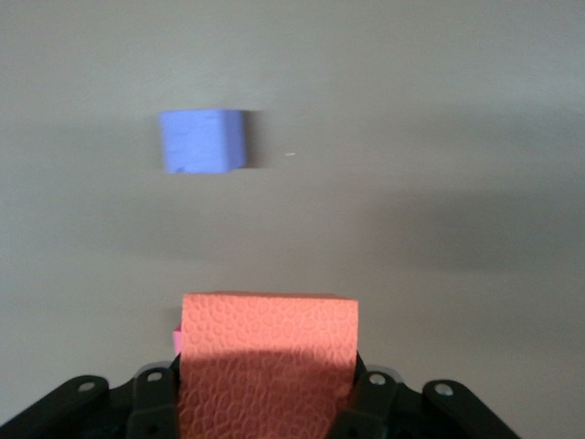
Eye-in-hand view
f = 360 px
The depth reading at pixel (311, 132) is 14.6 in.
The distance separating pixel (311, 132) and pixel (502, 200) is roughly 8.2 in.
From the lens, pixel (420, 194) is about 14.6 in away.
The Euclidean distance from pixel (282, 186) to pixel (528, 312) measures 12.0 in.
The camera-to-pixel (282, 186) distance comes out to 15.5 in.
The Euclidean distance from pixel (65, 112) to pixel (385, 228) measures 15.4 in.
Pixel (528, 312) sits 15.3 in from the camera.
